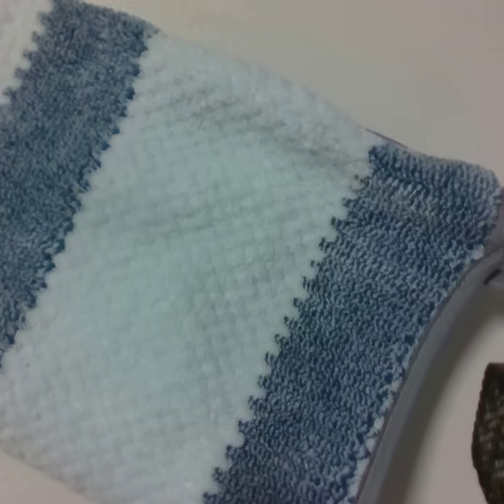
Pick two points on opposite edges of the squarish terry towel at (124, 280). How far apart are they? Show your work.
True span ≈ 16.3 cm
Edges: (40, 468), (224, 57)
Span in pixels = sqrt((224 - 40)^2 + (468 - 57)^2) = 450 px
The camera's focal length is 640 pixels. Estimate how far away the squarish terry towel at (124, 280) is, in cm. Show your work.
Distance from the camera = focal length * true span / span in pixels = 640 * 16.3 / 450 = 23.2 cm
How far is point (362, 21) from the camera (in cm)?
27.0
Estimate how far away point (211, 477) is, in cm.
21.7
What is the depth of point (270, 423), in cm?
22.1
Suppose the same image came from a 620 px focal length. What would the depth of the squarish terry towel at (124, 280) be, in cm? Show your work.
Distance from the camera = focal length * true span / span in pixels = 620 * 16.3 / 450 = 22.5 cm
